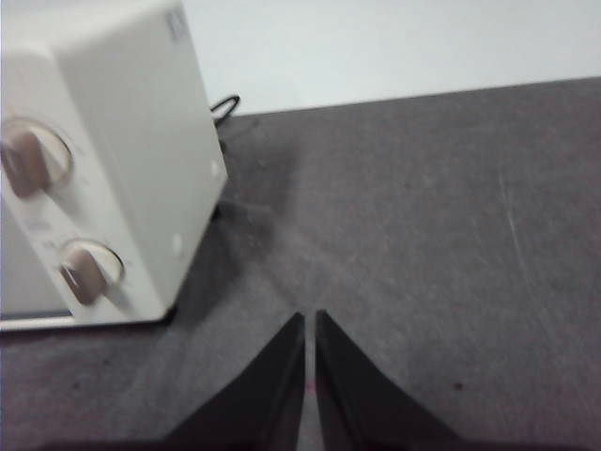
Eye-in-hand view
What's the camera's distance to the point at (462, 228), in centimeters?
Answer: 36.7cm
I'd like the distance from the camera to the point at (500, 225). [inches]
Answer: 14.4in
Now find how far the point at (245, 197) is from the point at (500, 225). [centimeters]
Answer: 25.4cm
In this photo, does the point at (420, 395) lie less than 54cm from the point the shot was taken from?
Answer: Yes
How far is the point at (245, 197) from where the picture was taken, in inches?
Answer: 18.2in
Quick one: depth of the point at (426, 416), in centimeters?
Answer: 7.2cm
